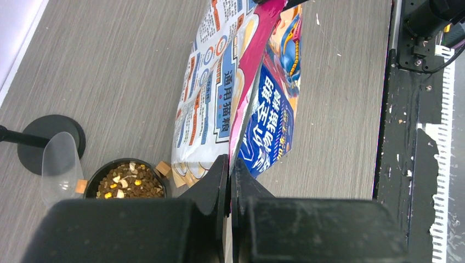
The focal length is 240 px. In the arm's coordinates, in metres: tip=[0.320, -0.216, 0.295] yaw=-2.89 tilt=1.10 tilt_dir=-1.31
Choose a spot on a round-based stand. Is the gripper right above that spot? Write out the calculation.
Round-based stand: at (49, 125)
Going straight down, the gripper lands at: (232, 178)
Gap right in the picture ≈ -0.326 m
Gap up in the picture ≈ 0.090 m
Picture right, in the arm's axes = (cos(yaw), sin(yaw)) = (cos(-2.89), sin(-2.89)) = (-0.969, -0.249)
Picture up, in the arm's axes = (-sin(yaw), cos(yaw)) = (0.249, -0.969)
Move = gap right × picture right + gap up × picture up = -0.326 × (-0.969, -0.249) + 0.090 × (0.249, -0.969) = (0.338, -0.006) m
Target = tip + move = (0.320, -0.216) + (0.338, -0.006) = (0.658, -0.222) m
Distance to move = √(0.338² + (-0.006)²) = 0.338 m
Lined up (within 0.02 m)? 0.338 ≥ 0.02, so no
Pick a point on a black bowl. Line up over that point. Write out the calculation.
Black bowl: at (101, 173)
Going straight down, the gripper lands at: (232, 178)
Gap right in the picture ≈ -0.209 m
Gap up in the picture ≈ 0.004 m
Picture right, in the arm's axes = (cos(yaw), sin(yaw)) = (cos(-2.89), sin(-2.89)) = (-0.969, -0.249)
Picture up, in the arm's axes = (-sin(yaw), cos(yaw)) = (0.249, -0.969)
Move = gap right × picture right + gap up × picture up = -0.209 × (-0.969, -0.249) + 0.004 × (0.249, -0.969) = (0.204, 0.048) m
Target = tip + move = (0.320, -0.216) + (0.204, 0.048) = (0.524, -0.168) m
Distance to move = √(0.204² + 0.048²) = 0.210 m
Already lined up (within 0.02 m)? 0.210 ≥ 0.02, so no
